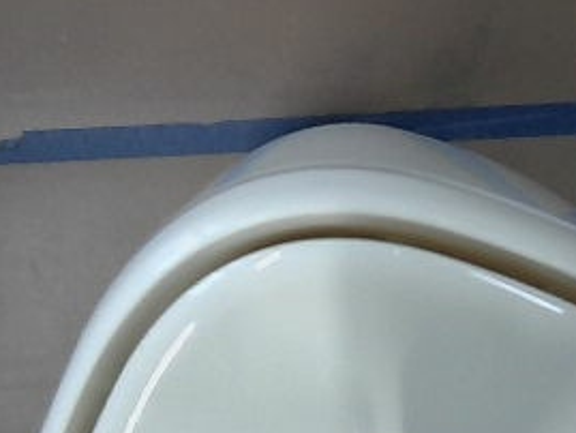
Prompt: From point (365, 391), how far is point (437, 324), in millimetres?
Response: They're about 17 millimetres apart.

Prompt: Checking: how far is point (153, 116) from my camera right now, in millimetres?
Response: Roughly 297 millimetres from the viewpoint.

Prompt: Depth estimate for point (365, 391), please. I need it in millimetres.
Response: The depth is 164 millimetres.

